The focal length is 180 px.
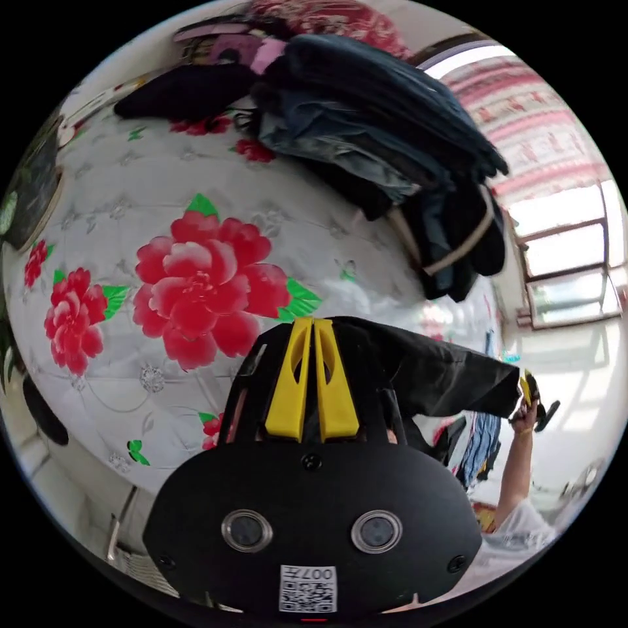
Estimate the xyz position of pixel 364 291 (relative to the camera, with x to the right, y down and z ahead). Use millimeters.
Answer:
(92, -52, 338)

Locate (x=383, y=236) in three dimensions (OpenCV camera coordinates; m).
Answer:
(0.162, -0.198, 0.400)

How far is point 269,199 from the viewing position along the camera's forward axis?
0.26m

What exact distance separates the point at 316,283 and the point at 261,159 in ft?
0.87

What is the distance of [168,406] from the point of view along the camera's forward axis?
6.29 inches

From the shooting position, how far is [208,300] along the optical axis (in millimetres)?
203

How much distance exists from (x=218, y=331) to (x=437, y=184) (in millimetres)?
455

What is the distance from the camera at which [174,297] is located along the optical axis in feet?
0.60

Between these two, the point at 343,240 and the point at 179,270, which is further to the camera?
the point at 343,240

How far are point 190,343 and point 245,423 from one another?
0.575 ft

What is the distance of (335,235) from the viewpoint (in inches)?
12.56

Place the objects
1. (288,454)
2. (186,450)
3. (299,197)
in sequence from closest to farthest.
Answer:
(288,454) → (186,450) → (299,197)

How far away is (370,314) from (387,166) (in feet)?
0.89

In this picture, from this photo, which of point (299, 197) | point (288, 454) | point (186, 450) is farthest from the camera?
point (299, 197)

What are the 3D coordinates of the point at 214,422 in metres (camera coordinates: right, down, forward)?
(-0.125, 0.127, 0.186)

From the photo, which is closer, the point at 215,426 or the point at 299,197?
the point at 215,426

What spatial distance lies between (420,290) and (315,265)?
33.8 centimetres

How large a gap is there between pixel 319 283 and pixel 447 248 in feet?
1.07

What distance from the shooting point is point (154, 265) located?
0.556 ft

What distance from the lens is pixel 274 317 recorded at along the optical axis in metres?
0.24

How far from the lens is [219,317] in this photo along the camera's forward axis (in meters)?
0.21

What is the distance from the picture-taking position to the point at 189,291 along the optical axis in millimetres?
191

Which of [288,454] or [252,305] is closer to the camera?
[288,454]
